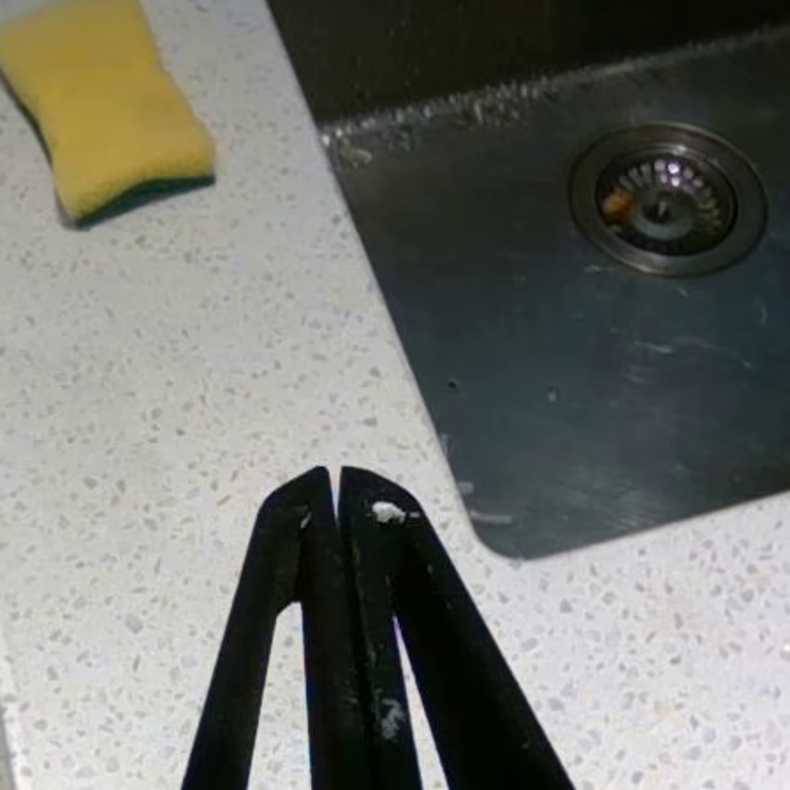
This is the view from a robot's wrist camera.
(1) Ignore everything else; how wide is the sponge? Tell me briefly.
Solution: Maybe 0.056 meters.
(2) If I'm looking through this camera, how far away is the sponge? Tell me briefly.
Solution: 0.427 meters, roughly.
